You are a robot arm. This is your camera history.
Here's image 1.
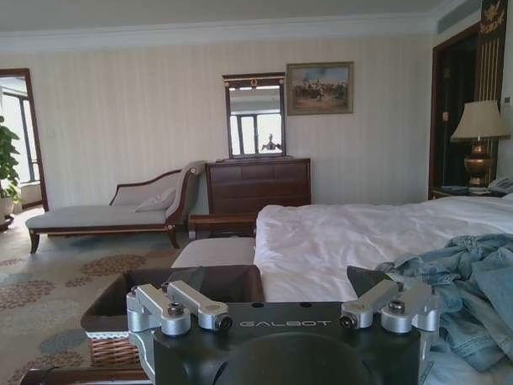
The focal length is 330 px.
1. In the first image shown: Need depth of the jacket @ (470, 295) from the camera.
0.72 metres
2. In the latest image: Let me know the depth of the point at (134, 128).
4.11 metres
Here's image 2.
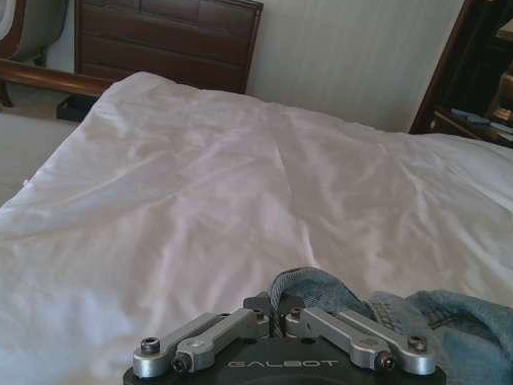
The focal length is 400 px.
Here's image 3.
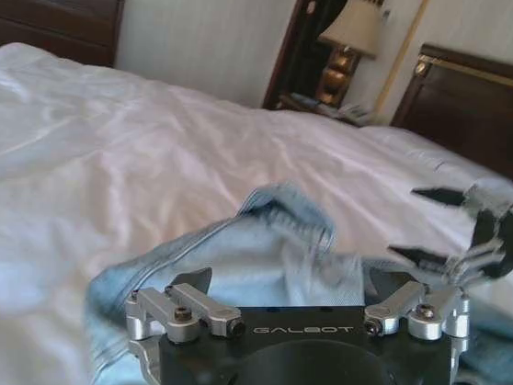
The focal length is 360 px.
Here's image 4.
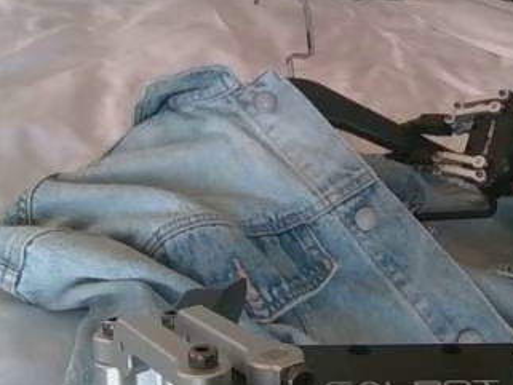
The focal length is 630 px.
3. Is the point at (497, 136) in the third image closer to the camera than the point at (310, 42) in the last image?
no
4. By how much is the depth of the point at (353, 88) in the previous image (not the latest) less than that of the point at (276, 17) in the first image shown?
1.10 metres
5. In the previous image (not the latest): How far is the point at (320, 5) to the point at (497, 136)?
2.40 metres
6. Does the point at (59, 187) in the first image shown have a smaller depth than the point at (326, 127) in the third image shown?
no
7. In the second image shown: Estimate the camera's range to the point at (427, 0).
3.18 metres
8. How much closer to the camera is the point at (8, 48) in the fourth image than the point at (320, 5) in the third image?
2.65 metres
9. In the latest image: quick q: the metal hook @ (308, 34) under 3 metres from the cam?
yes
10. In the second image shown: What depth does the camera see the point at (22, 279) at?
0.41 metres
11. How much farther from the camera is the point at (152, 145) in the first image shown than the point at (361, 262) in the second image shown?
3.52 metres
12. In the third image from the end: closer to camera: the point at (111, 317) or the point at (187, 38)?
the point at (111, 317)
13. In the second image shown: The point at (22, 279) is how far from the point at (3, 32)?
2.47 metres
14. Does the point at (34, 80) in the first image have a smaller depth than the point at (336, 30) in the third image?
no
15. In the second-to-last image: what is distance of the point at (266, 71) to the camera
3.81 metres
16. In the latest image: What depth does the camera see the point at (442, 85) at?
1.02 metres
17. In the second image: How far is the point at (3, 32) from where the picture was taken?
2.31 metres
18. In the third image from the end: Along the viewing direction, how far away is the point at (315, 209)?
0.74 metres
